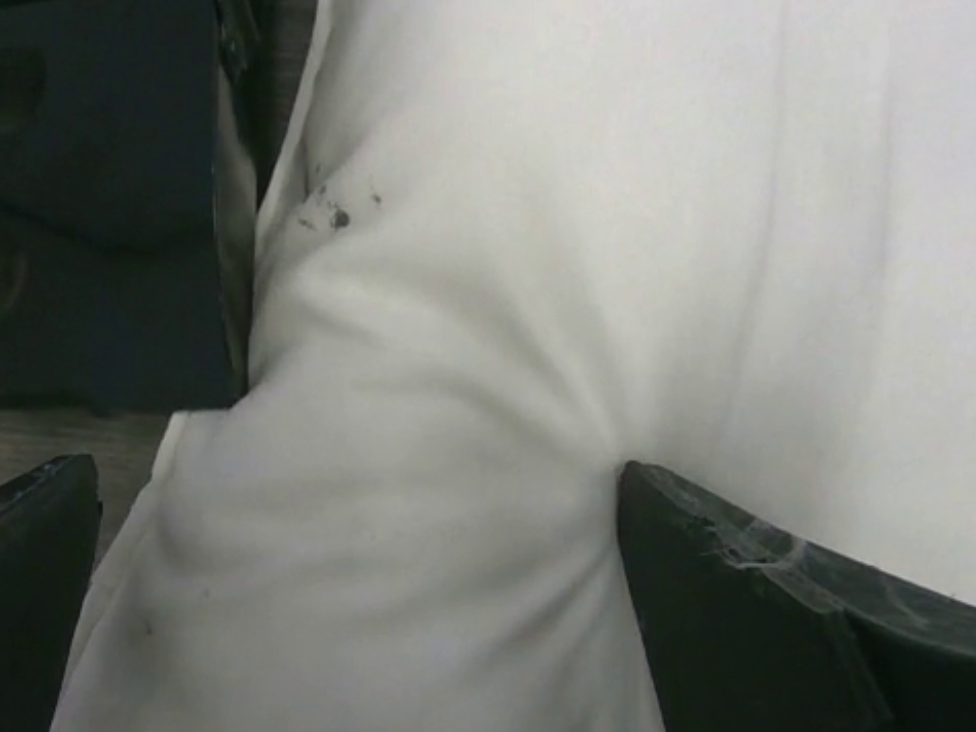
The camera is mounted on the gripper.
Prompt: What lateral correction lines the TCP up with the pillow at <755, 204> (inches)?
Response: 2.7in to the right to line up with the pillow at <755, 204>.

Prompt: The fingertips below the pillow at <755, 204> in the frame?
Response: Yes.

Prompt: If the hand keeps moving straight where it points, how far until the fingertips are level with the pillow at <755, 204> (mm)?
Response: 39mm along the approach axis.

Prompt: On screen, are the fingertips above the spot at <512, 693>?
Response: Yes.

